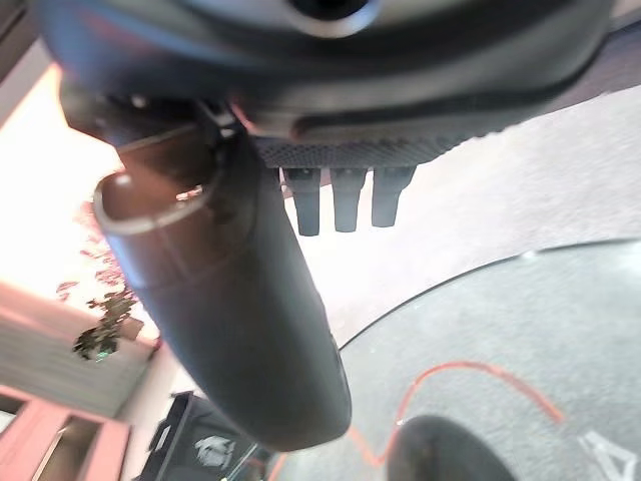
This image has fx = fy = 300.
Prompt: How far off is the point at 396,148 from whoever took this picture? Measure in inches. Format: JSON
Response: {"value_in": 2.4}

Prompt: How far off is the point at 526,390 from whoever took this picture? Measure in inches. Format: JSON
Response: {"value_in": 6.1}

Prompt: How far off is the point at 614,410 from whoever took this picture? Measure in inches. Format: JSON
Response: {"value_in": 4.9}

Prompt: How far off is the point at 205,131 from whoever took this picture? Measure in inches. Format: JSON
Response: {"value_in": 1.9}

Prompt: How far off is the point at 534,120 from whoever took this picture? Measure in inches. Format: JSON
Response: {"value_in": 27.1}

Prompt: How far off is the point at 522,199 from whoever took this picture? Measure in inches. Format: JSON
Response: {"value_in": 24.2}

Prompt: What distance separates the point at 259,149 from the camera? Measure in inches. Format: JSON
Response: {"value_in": 2.4}

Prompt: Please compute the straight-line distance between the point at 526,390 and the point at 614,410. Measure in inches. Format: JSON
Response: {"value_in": 1.4}

